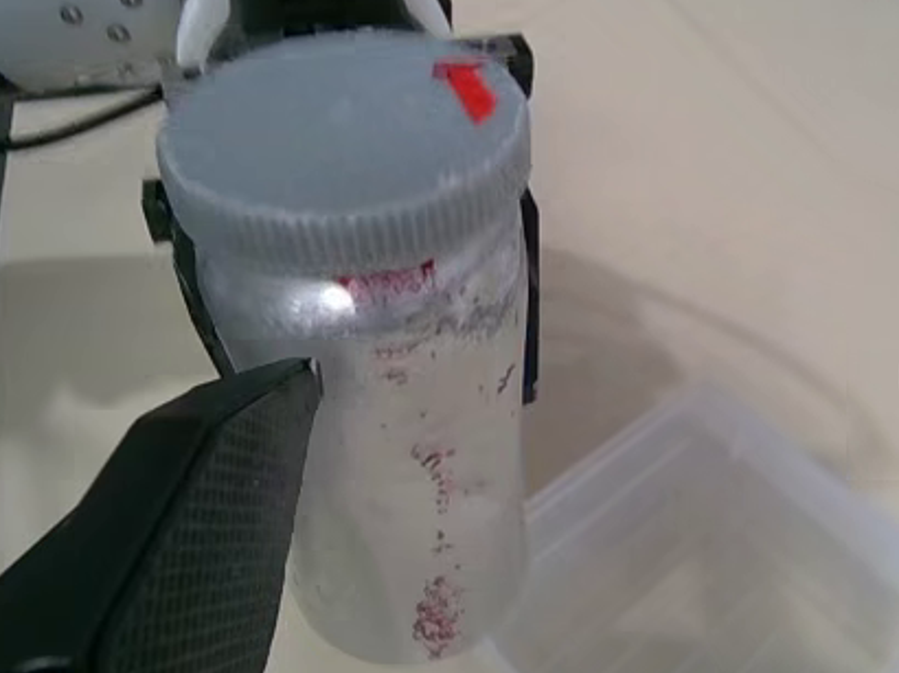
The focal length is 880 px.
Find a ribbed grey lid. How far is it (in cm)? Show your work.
Location: (329, 156)
Edge pixels: (162, 171), (526, 137)
Apparent span = √((526 - 162)² + (171 - 137)²) = 366 px
Actual span ≈ 4.5 cm
Distance from the camera = focal length · actual span / apparent span = 880 · 4.5 / 366 = 10.8 cm
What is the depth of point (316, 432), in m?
0.12
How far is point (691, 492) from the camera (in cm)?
29.4
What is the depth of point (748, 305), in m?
0.37
